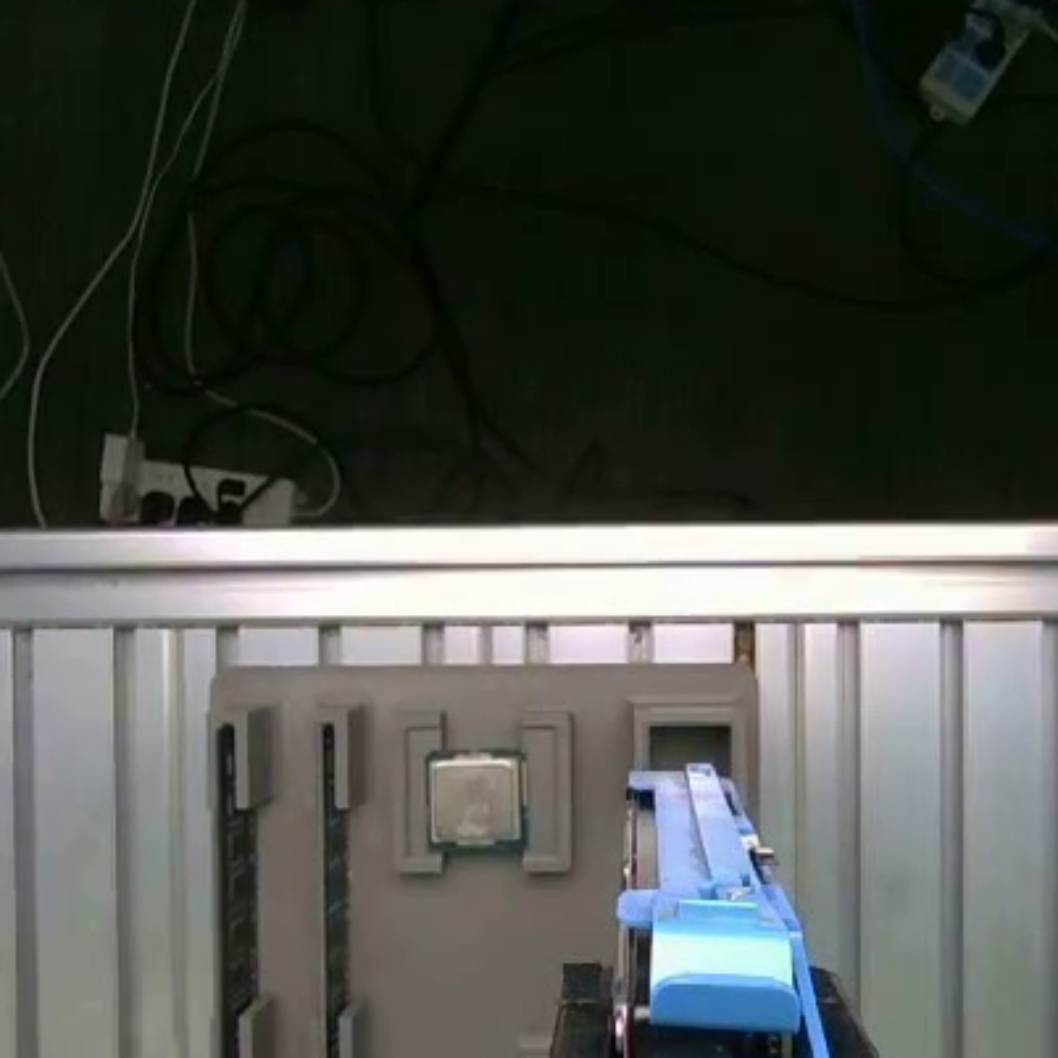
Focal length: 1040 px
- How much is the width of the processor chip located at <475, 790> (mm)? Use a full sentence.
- From the image, the width of the processor chip located at <475, 790> is estimated at 34 mm.
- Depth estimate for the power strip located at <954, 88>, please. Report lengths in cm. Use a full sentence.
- Along the camera's viewing axis, the power strip located at <954, 88> is 123.6 cm out.
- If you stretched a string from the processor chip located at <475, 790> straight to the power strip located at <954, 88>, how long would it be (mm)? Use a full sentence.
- The processor chip located at <475, 790> and the power strip located at <954, 88> sit about 1180 mm from each other.
